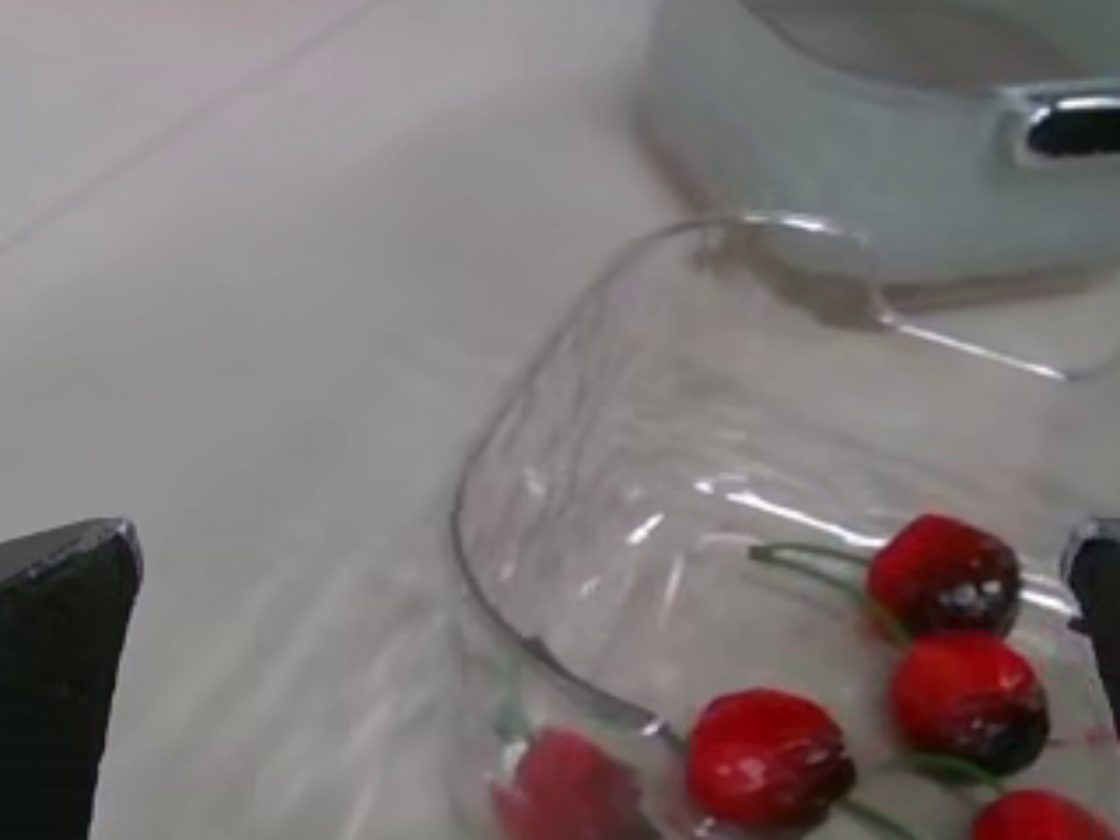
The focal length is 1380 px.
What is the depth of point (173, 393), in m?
0.349
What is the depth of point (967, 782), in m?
0.279
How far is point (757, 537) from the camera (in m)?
0.330
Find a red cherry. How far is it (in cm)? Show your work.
Position in the image: (771, 768)
Endpoints: (697, 727), (838, 798)
Apparent size = sqrt((838 - 697)^2 + (798 - 727)^2) = 158 px
Physical size: about 3.0 cm
Distance = focal length * physical size / apparent size = 1380 * 3.0 / 158 = 26.2 cm
